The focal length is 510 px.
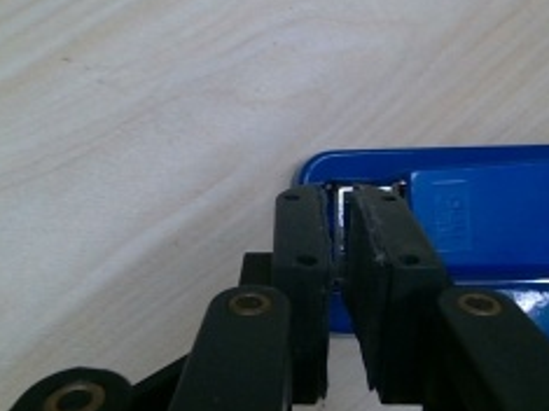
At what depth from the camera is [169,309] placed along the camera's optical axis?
136 mm

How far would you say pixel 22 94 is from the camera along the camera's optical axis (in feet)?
0.489

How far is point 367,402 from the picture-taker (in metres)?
0.131

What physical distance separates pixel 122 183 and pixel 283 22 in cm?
6.8

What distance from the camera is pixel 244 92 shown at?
15.1 centimetres

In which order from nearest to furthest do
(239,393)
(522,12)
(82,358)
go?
(239,393) → (82,358) → (522,12)

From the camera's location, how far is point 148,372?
13.2 cm

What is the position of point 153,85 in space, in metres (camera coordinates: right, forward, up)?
(-0.035, 0.151, 0.035)

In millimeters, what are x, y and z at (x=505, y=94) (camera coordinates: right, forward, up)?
(71, 154, 34)

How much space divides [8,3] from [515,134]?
6.13 inches

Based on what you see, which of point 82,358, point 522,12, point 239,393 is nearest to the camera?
point 239,393

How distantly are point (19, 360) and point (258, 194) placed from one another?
0.248ft

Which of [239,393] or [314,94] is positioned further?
[314,94]

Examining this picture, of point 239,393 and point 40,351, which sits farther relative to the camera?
point 40,351

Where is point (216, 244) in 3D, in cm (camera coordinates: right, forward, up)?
(-1.6, 14.1, -1.1)

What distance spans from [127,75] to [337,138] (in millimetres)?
64

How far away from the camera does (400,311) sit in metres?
0.079

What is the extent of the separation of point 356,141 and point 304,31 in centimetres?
3.8

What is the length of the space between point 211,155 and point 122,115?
0.028 m

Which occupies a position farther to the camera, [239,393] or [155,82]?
[155,82]

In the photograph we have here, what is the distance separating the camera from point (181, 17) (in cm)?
15.6

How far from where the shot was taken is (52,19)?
15.5cm

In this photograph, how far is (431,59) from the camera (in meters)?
0.155
